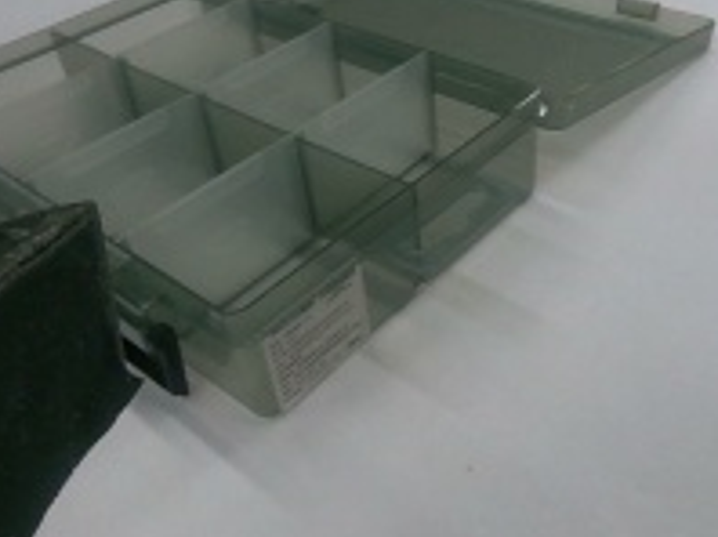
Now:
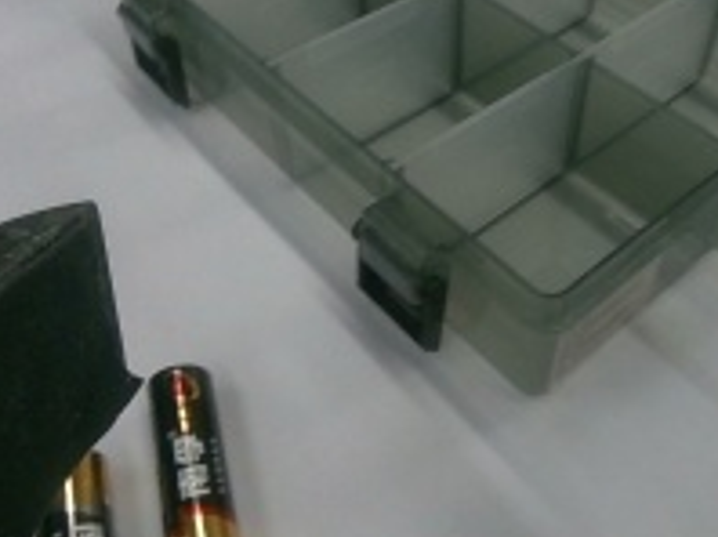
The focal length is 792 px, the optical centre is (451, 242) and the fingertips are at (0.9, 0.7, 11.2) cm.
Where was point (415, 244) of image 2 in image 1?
[141, 301]
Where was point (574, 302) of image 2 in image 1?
[261, 316]
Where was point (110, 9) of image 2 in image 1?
out of view
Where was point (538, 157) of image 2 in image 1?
[279, 226]
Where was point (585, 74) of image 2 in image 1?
[299, 150]
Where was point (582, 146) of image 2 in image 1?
[321, 214]
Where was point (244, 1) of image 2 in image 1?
[21, 140]
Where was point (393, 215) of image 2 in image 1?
[123, 281]
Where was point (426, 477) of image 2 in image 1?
[172, 500]
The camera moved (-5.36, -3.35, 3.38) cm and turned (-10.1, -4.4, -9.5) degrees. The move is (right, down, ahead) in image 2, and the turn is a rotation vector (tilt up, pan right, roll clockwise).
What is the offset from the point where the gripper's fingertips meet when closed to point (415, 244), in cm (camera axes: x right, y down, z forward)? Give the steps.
In image 1: (141, 301)
Lens distortion: small
With the camera's turn undone = (141, 301) rotated by (10.1, 4.4, 9.5) degrees = (213, 116)
Disparity in x = 213 - 415 = -202 px
Pixels from centre = 213 - 451 = -238 px
Depth = (focal length × move right - pixels from centre × move ahead) / disparity = (792 × (-5.36) - (-238) × 3.38) / (-202) = (-4245.12 - (-804.44)) / (-202) = -3440.68 / (-202) = 17.0 cm
Right of the camera = (x - centre x) × depth / focal length = (415 - 451) × 17.0 / 792 = -0.8 cm
Down from the camera = (y - centre y) × depth / focal length = (244 - 242) × 17.0 / 792 = 0.0 cm
From the fingertips = (right, down, depth) - fingertips = (-0.8, 0.0, 17.0) - (0.9, 0.7, 11.2) = (-1.7, -0.7, 5.8) cm
Between the fingers? no
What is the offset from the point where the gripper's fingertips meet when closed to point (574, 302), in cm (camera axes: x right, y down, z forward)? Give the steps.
In image 1: (261, 316)
Lens distortion: small
With the camera's turn undone = (261, 316) rotated by (10.1, 4.4, 9.5) degrees = (326, 150)
Disparity in x = 326 - 574 = -248 px
Pixels from centre = 326 - 451 = -125 px
Depth = (focal length × move right - pixels from centre × move ahead) / disparity = (792 × (-5.36) - (-125) × 3.38) / (-248) = (-4245.12 - (-422.5)) / (-248) = -3822.62 / (-248) = 15.4 cm
Right of the camera = (x - centre x) × depth / focal length = (574 - 451) × 15.4 / 792 = 2.4 cm
Down from the camera = (y - centre y) × depth / focal length = (302 - 242) × 15.4 / 792 = 1.2 cm
From the fingertips = (right, down, depth) - fingertips = (2.4, 1.2, 15.4) - (0.9, 0.7, 11.2) = (1.5, 0.5, 4.2) cm
Between the fingers? no
